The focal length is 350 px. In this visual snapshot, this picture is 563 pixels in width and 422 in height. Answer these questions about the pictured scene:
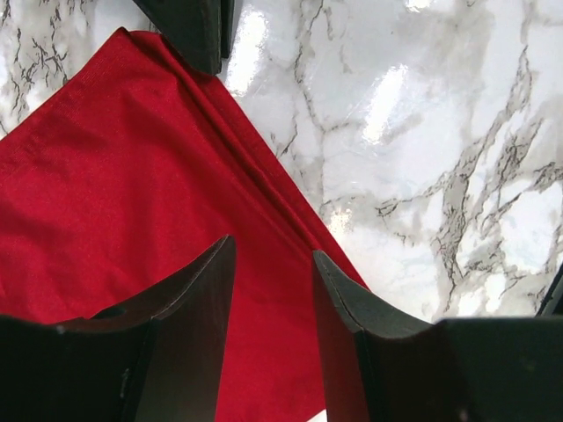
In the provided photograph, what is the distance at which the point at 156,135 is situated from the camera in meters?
0.181

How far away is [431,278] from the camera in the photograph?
214 mm

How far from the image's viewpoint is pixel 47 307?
0.201m

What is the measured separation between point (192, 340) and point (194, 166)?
0.118m

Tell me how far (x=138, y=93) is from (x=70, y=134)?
1.70 inches

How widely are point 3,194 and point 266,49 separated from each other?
162 mm

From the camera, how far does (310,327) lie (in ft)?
0.687

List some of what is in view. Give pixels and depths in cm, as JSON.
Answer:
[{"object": "napkin", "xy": [132, 193], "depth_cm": 18.7}]

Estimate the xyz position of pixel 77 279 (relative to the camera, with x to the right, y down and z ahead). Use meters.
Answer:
(-0.118, 0.037, 0.196)

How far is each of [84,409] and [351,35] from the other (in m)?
0.192

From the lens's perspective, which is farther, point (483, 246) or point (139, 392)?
point (483, 246)

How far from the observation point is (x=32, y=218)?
0.615 ft

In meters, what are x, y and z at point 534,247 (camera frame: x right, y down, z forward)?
(0.158, 0.020, 0.214)

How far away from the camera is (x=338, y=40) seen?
7.12 inches

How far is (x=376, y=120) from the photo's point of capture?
0.628 ft

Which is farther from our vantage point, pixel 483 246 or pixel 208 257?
pixel 483 246

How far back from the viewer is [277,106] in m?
0.187

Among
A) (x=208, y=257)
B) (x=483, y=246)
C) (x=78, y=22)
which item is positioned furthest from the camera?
(x=483, y=246)
